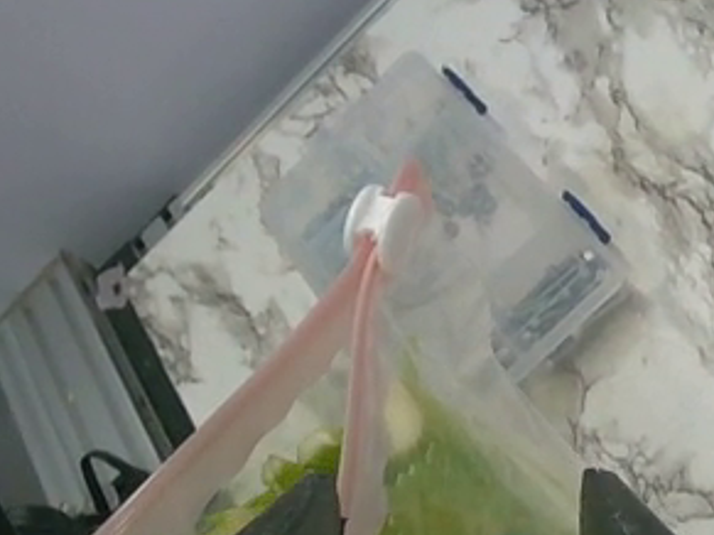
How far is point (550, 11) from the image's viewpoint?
0.581 m

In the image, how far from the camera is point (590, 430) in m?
0.473

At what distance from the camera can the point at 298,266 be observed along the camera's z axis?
1.968 feet

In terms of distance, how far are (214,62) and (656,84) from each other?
312 mm

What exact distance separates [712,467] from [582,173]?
0.181 metres

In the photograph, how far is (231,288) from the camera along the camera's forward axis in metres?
0.647

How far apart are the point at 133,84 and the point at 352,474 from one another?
0.545 m

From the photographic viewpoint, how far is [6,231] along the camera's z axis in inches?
28.05

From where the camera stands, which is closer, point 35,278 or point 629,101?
point 629,101

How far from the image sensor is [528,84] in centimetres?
57.2

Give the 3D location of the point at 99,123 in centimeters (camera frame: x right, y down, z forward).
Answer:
(-16.9, -9.4, 68.6)

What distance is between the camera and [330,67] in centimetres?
67.1

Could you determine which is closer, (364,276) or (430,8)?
(364,276)

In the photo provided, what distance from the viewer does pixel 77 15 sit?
24.75 inches

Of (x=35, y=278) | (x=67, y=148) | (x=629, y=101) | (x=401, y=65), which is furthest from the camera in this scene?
(x=35, y=278)

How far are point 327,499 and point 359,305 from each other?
0.194 ft

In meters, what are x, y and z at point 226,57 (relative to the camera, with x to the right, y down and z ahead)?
(-0.086, -0.142, 0.695)

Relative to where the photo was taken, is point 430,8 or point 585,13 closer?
point 585,13

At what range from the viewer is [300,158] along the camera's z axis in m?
0.608

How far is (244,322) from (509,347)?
0.200 metres

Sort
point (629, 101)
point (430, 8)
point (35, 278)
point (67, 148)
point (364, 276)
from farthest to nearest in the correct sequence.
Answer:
point (35, 278) > point (67, 148) > point (430, 8) > point (629, 101) > point (364, 276)

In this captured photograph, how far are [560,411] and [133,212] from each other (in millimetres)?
390

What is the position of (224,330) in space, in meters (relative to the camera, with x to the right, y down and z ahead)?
(-0.084, 0.041, 0.638)
